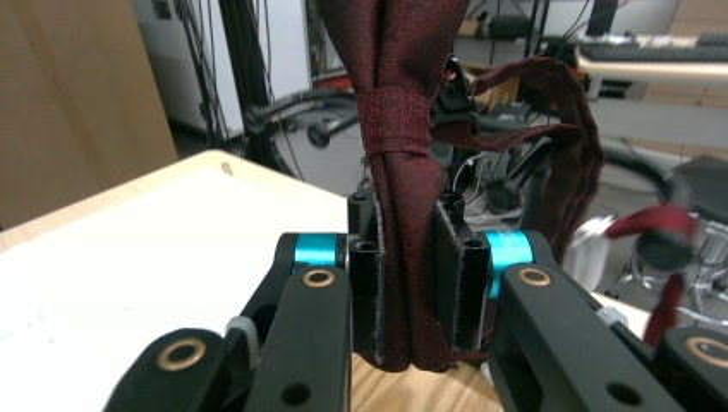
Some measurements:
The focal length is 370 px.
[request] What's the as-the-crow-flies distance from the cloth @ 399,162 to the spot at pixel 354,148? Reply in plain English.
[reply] My estimate is 2075 mm.
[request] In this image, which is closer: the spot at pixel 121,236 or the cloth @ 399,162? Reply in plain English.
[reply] The cloth @ 399,162.
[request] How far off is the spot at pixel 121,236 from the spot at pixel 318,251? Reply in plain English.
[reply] 435 mm or so.
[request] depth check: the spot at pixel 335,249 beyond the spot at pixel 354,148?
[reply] nope
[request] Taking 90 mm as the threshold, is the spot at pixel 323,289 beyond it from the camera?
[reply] nope
